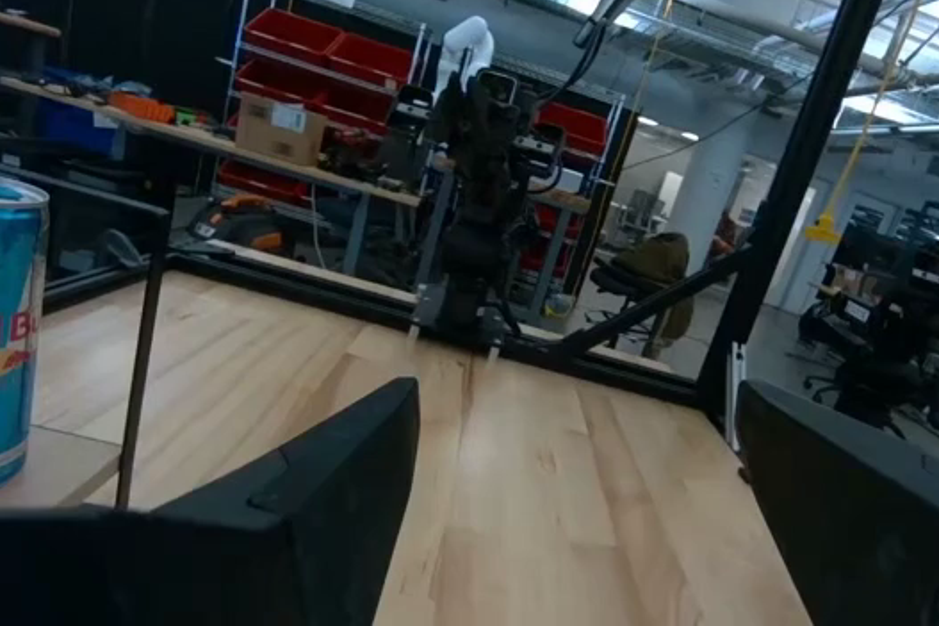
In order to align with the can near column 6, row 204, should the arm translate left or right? Left, as far as I can tell.
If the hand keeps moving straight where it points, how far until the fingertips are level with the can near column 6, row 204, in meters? The can near column 6, row 204: 0.131 meters.
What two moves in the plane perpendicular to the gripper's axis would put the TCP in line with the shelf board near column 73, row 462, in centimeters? It's 24.9 centimeters left and 11.8 centimeters down in the gripper's frame.
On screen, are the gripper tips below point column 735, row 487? No.
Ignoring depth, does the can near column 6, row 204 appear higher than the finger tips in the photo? Yes.
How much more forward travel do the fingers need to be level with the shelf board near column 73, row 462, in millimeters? 151 millimeters or so.
